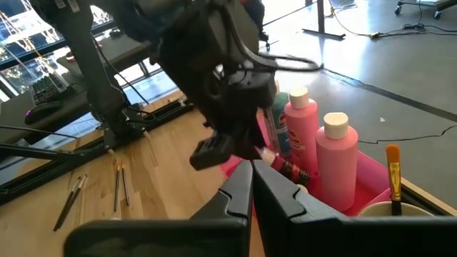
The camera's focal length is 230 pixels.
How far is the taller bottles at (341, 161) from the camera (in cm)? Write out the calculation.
True span ≈ 4.6 cm
Edge pixels: (318, 161), (356, 161)
Span in pixels = 356 - 318 = 38 px
Distance = focal length · true span / span in pixels = 230 · 4.6 / 38 = 27.8 cm
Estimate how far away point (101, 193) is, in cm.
53.2
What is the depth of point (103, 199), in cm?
51.4
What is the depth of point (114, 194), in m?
0.516
